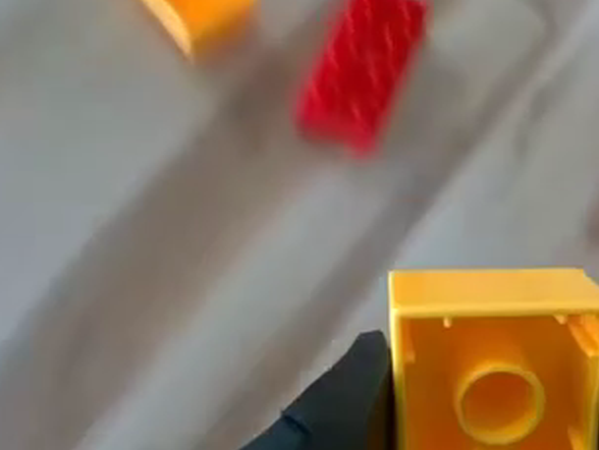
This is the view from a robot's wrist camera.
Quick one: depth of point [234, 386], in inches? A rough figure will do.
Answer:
Approximately 9 inches.
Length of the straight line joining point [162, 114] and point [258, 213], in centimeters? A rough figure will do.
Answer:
Estimated: 5 centimeters.
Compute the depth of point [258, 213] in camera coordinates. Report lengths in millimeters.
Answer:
It's about 245 millimeters away.
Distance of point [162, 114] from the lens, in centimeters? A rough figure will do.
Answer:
25 centimeters, roughly.
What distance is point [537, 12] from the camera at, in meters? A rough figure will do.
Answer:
Close to 0.28 meters.
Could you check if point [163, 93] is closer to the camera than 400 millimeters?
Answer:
Yep.
